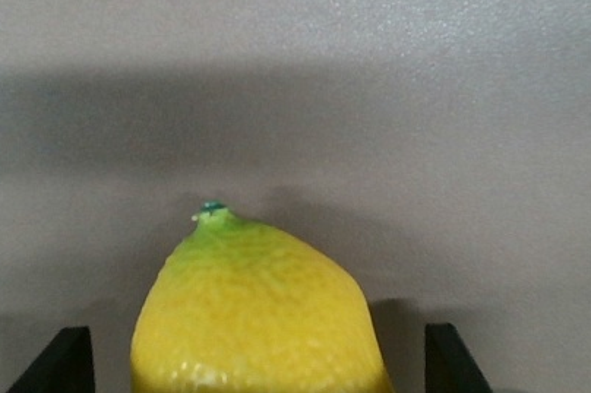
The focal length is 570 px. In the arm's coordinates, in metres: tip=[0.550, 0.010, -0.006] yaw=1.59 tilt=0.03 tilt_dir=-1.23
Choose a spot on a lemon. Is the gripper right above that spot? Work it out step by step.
Lemon: pixel (258, 361)
Going straight down, the gripper lands at: (259, 333)
Offset right in the image: about 0.004 m
Offset up in the image: about 0.022 m (measured in the arm's xy plane; from this camera angle, the point appears below the landing spot)
Image right, in the arm's axes = (cos(yaw), sin(yaw)) = (cos(1.59), sin(1.59)) = (-0.019, 1.000)
Image up, in the arm's axes = (-sin(yaw), cos(yaw)) = (-1.000, -0.019)
Move = offset right * image right + offset up * image up = 0.004 * (-0.019, 1.000) + 0.022 * (-1.000, -0.019) = (-0.022, 0.004) m
Target = tip + move = (0.550, 0.010) + (-0.022, 0.004) = (0.528, 0.014) m
Distance to move = sqrt((-0.022)^2 + 0.004^2) = 0.022 m
Lined up (within 0.02 m)? 0.022 >= 0.02, so no
